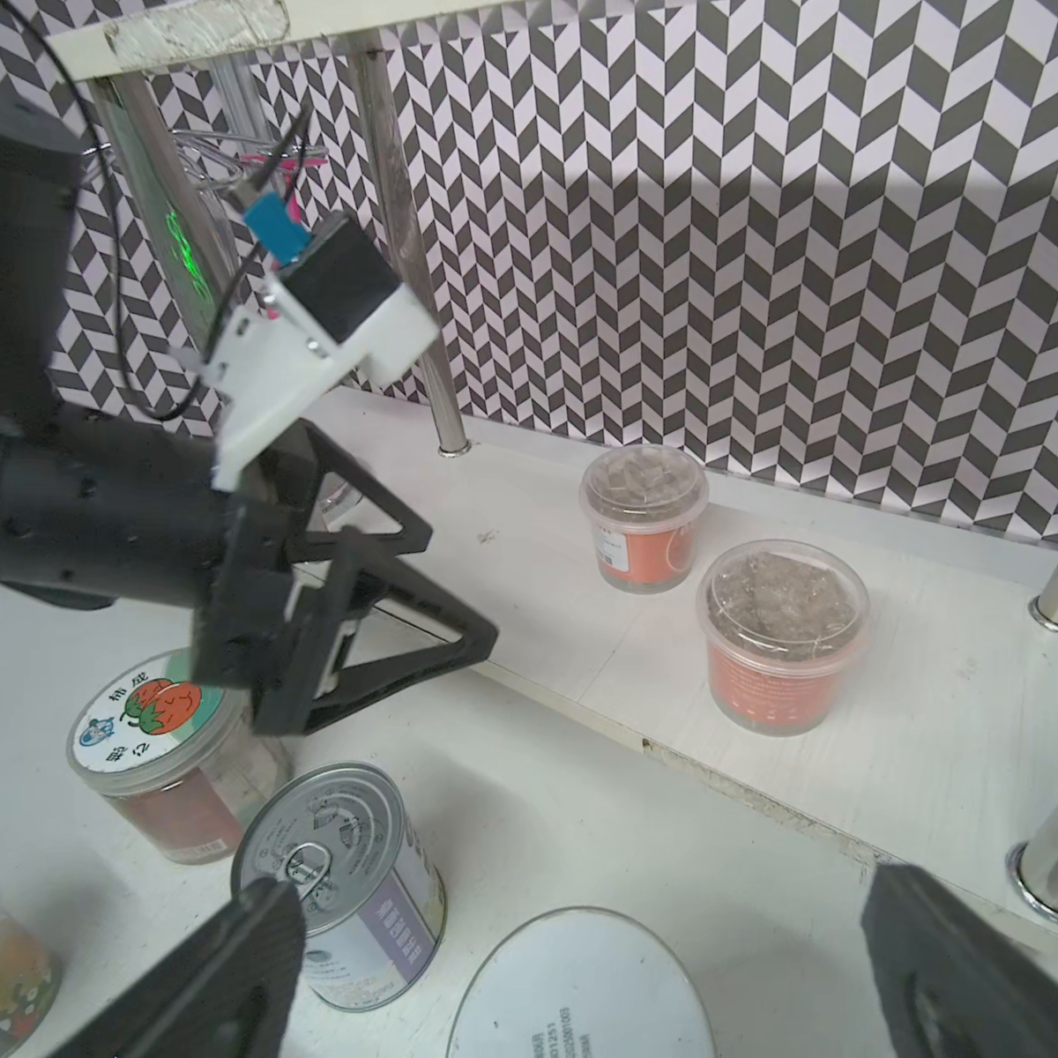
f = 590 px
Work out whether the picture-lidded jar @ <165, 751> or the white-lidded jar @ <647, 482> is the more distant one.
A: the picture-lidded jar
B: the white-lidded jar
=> B
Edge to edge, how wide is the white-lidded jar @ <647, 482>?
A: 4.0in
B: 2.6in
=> B
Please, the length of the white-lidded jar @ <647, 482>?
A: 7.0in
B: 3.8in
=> B
